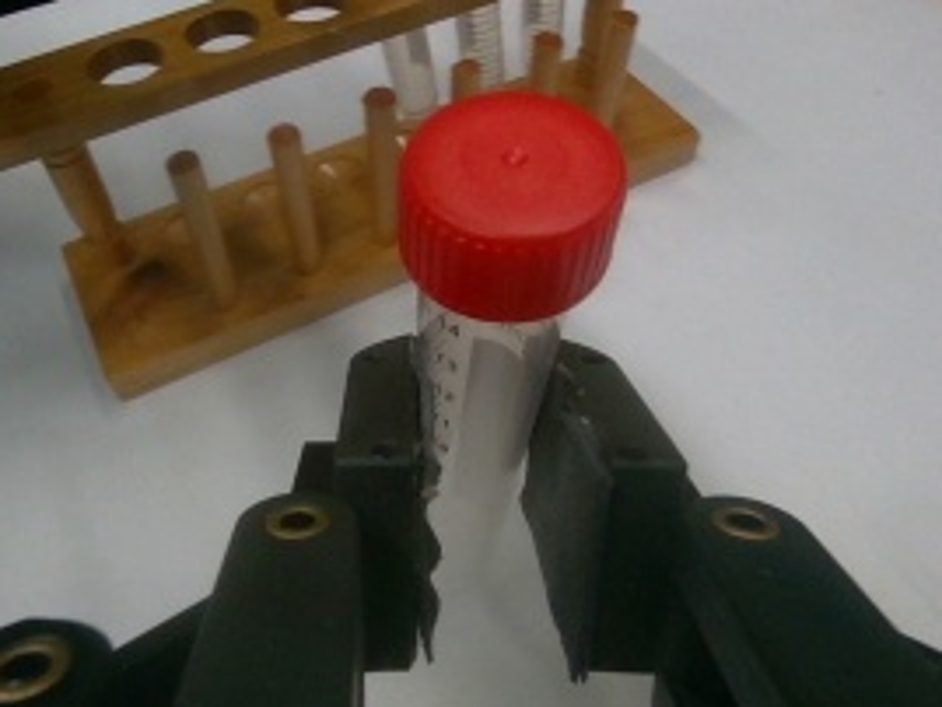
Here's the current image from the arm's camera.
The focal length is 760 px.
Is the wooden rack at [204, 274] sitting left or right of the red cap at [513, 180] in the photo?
left

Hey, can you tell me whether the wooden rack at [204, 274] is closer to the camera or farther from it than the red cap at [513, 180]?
farther

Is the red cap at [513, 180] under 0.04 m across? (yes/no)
yes

